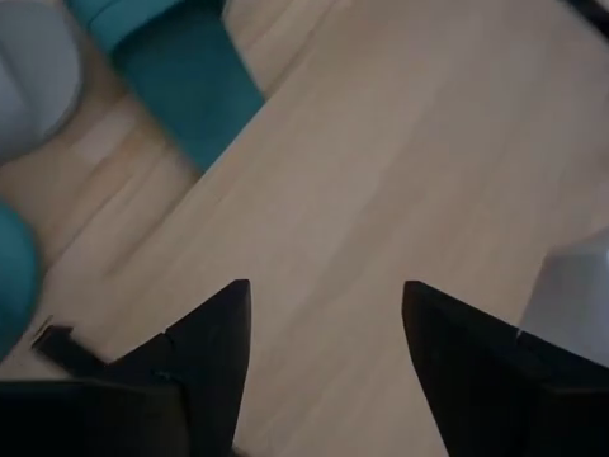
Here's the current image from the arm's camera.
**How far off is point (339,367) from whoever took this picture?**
207mm.

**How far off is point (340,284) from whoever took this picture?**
217mm.

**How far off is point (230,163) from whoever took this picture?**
211mm.

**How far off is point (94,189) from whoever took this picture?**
322mm.

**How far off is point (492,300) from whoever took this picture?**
249mm.

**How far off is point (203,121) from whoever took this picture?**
331mm.

